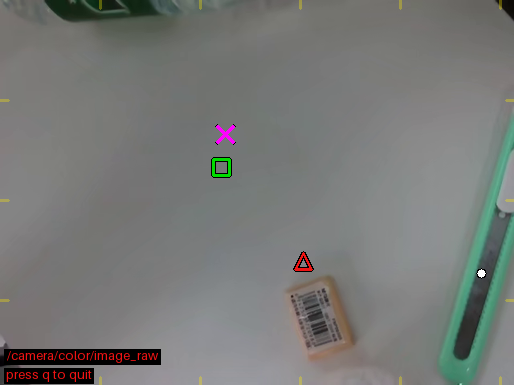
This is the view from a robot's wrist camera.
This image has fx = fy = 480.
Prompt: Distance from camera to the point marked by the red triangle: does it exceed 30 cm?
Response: No

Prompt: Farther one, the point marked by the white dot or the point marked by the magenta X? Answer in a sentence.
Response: When the point marked by the white dot and the point marked by the magenta X are compared by camera distance, the farther is the point marked by the magenta X.

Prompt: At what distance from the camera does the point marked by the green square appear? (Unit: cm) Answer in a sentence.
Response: The range from the camera to the point marked by the green square is 24.5 cm.

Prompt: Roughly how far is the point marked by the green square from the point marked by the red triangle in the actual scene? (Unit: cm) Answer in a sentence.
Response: The straight-line distance between the point marked by the green square and the point marked by the red triangle is 6.3 cm.

